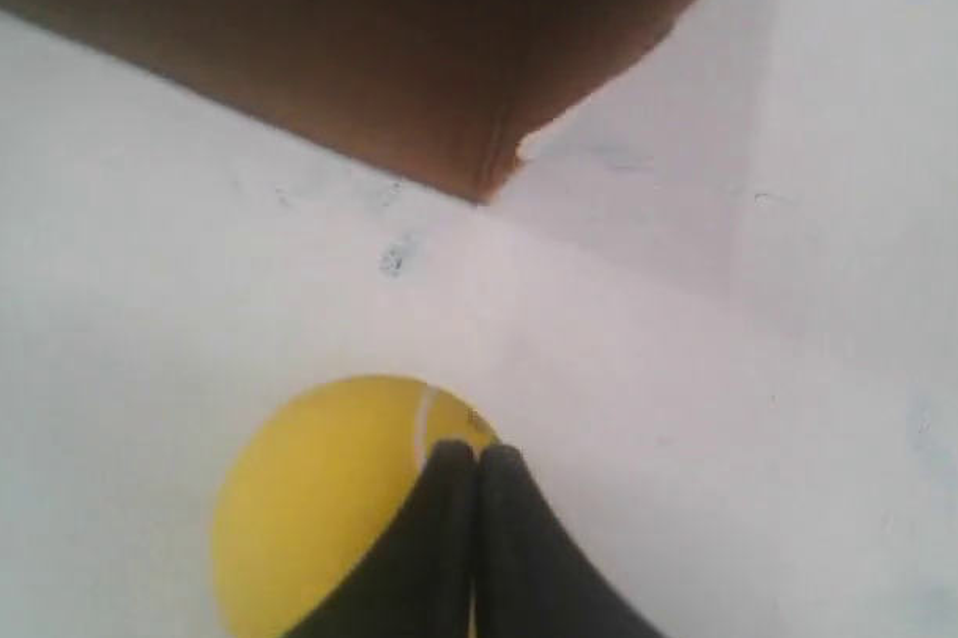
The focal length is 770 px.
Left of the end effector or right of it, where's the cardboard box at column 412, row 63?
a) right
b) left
b)
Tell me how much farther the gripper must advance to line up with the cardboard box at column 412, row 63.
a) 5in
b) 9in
a)
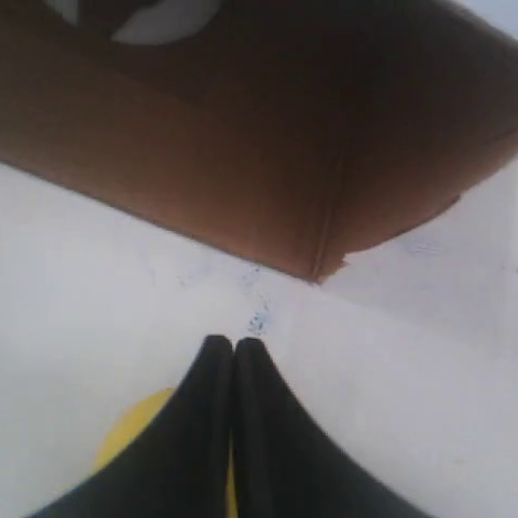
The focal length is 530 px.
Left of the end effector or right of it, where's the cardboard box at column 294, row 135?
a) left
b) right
b)
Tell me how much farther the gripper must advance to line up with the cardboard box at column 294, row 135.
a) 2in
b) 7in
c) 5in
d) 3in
c)
